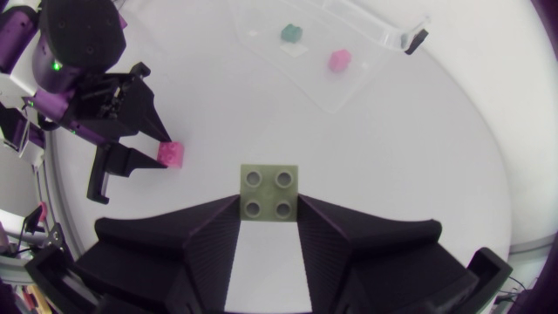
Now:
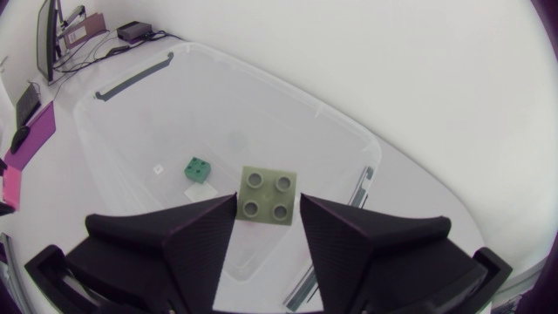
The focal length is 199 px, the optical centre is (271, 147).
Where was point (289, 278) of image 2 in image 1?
[367, 119]
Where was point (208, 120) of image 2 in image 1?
[294, 9]
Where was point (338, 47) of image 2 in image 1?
out of view
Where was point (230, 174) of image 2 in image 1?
[317, 41]
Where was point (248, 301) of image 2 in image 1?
[334, 130]
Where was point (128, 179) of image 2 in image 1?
[223, 38]
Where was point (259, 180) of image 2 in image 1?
moved
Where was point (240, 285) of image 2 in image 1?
[328, 115]
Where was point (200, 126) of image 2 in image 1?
[288, 12]
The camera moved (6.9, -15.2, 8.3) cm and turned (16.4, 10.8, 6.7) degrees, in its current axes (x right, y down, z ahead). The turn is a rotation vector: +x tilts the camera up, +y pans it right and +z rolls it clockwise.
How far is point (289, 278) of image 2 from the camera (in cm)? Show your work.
Match in image 1: (367, 119)
Lens distortion: too large to triangulate
Depth by eye: about 22.7 cm
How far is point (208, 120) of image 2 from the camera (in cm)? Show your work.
Match in image 1: (294, 9)
Lens distortion: too large to triangulate
Depth by eye: about 38.6 cm
